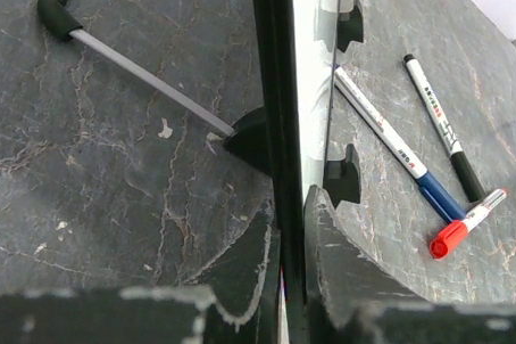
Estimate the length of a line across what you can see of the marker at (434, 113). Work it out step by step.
Real size ≈ 13.7 cm
Edge pixels: (405, 55), (479, 199)
Size in pixels = √((479 − 405)² + (199 − 55)²) = 162 px
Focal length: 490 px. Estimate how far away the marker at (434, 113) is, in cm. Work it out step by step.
Distance from the camera = focal length × real size ÷ size in pixels = 490 × 13.7 ÷ 162 = 41.4 cm
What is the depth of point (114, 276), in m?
0.169
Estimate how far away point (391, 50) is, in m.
0.432
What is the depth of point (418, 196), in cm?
33.0
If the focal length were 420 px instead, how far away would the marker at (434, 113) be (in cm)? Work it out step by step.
Distance from the camera = focal length × real size ÷ size in pixels = 420 × 13.7 ÷ 162 = 35.5 cm
